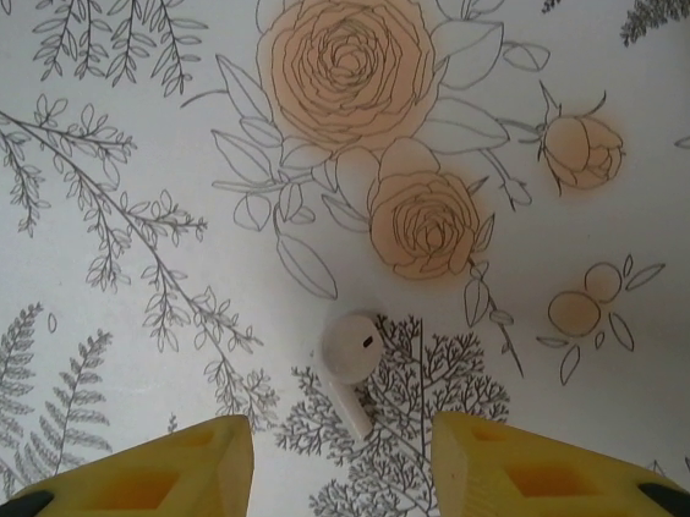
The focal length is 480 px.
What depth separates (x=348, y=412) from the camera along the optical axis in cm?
12.4

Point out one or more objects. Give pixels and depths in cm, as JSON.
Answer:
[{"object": "loose earbud", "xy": [351, 350], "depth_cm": 11.9}]

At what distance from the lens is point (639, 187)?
0.112m

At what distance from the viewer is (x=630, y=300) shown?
11.7cm

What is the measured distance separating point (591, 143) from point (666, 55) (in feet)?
0.080

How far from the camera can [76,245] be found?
12.1cm

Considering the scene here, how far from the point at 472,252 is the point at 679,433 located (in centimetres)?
7.1

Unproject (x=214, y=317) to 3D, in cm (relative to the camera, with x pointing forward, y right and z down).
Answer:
(12.3, -3.4, 1.5)

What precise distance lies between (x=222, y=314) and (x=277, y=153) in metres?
0.043

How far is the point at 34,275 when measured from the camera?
123 mm

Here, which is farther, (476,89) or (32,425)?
(32,425)

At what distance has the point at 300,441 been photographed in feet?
0.418

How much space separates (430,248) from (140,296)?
0.246 ft

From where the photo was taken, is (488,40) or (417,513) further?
(417,513)

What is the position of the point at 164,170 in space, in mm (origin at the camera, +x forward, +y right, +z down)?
(117, -45, -22)

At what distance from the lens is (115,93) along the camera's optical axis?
0.114 metres

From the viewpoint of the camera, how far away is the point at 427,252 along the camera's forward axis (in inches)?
4.61
